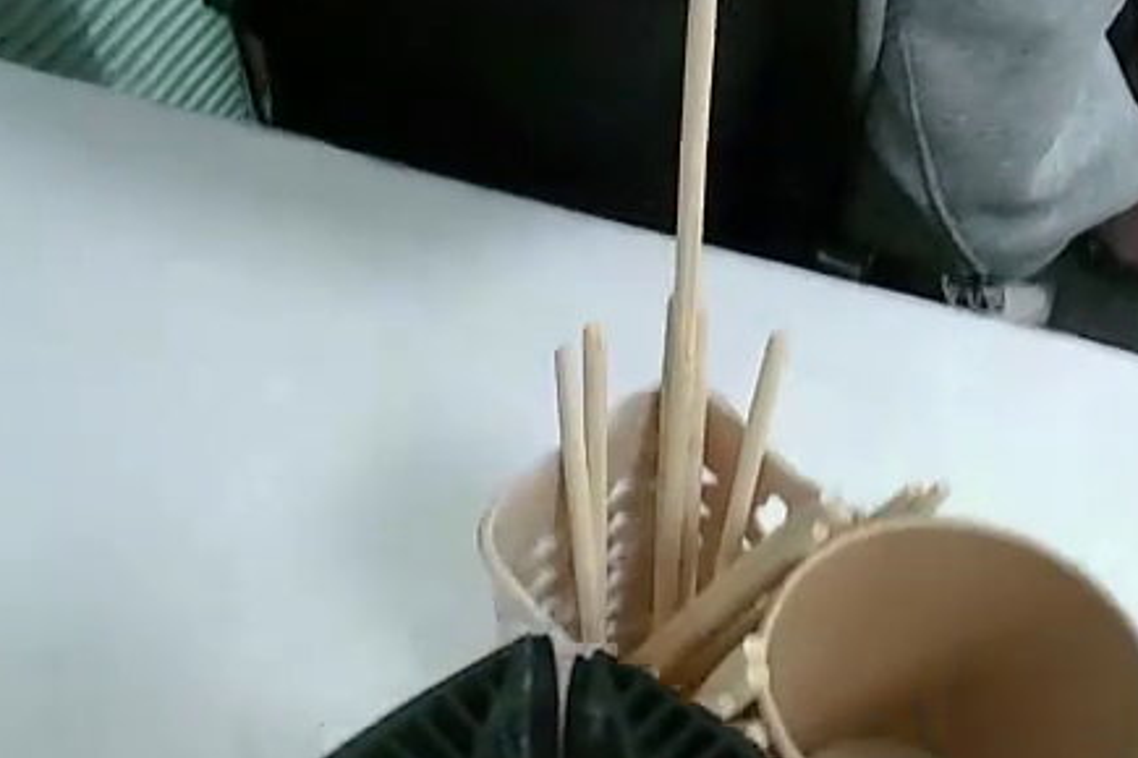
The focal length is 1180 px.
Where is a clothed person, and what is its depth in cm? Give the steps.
Position in the image: (998, 45)
Opposite edges: (867, 99), (1113, 50)
Size in the image = sqrt((1113 - 867)^2 + (99 - 50)^2) = 251 px
Actual size ≈ 10.8 cm
Distance from the camera = focal length * actual size / size in the image = 1180 * 10.8 / 251 = 50.8 cm
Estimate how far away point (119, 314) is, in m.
0.529
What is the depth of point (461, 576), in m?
0.451
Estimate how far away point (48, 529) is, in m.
0.456
